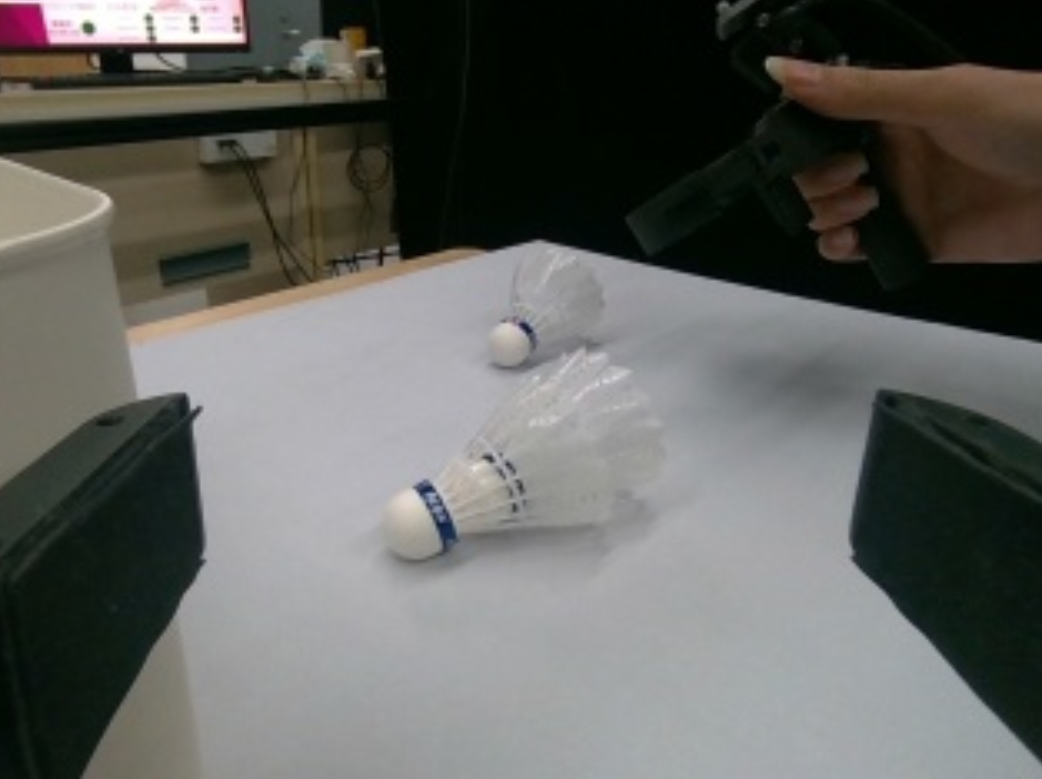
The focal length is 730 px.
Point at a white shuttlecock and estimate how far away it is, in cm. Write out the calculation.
Location: (567, 451)
Edges: (445, 550), (635, 388)
Size in pixels = sqrt((635 - 445)^2 + (550 - 388)^2) = 250 px
True size: about 9.5 cm
Depth = focal length * true size / size in pixels = 730 * 9.5 / 250 = 27.7 cm
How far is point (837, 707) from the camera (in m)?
0.203
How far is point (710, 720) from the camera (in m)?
0.200
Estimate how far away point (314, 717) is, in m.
0.202
